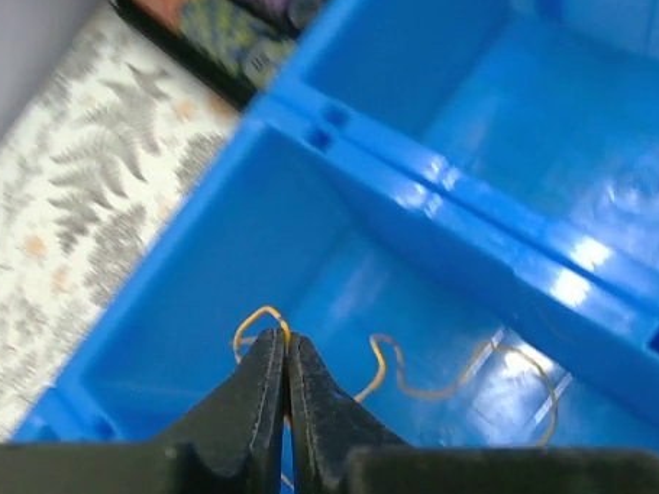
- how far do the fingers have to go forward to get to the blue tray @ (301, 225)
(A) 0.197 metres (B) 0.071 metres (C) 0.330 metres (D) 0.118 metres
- D
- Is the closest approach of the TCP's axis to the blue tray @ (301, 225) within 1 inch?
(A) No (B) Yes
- A
